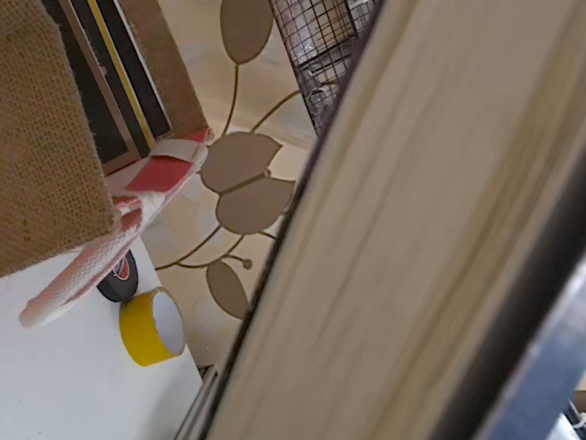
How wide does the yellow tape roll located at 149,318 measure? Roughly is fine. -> Best guess: 8 cm.
